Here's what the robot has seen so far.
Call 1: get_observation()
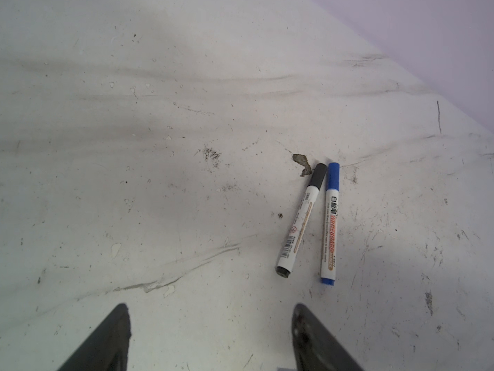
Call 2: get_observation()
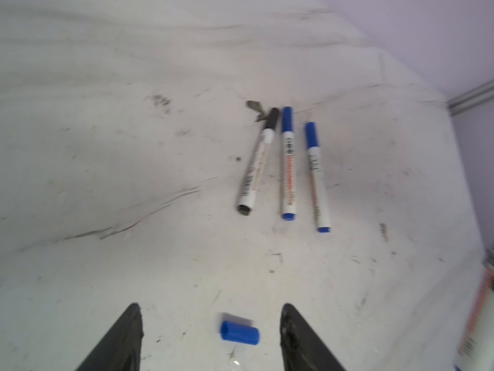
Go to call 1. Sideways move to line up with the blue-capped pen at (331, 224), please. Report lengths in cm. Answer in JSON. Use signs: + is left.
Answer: {"left_cm": -13.8}
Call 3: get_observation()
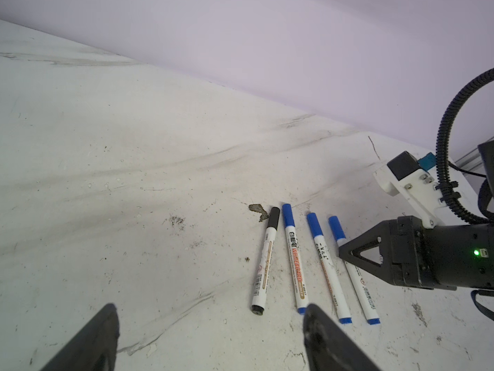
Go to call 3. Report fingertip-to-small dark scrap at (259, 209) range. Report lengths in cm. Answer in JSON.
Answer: {"result_cm": 25.8}
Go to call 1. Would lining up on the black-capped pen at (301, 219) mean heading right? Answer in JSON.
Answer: {"result": true}
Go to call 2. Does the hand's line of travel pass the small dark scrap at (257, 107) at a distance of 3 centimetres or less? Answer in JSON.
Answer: {"result": false}
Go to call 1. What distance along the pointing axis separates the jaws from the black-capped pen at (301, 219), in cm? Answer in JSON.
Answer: {"result_cm": 15.0}
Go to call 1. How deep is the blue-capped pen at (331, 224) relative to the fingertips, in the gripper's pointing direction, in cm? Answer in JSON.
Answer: {"result_cm": 15.9}
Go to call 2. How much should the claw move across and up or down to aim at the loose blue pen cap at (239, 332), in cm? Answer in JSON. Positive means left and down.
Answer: {"left_cm": -2.4, "down_cm": 10.9}
